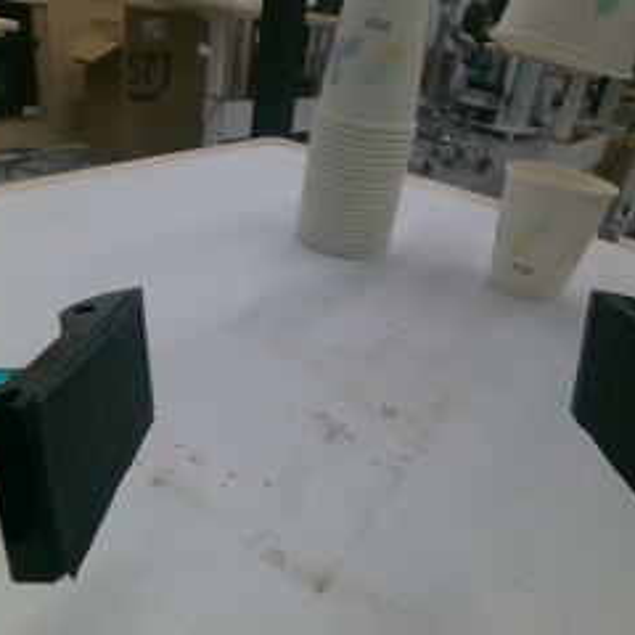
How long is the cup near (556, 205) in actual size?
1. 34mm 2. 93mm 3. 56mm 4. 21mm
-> 2
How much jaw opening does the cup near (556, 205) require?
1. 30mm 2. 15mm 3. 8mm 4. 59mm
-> 4
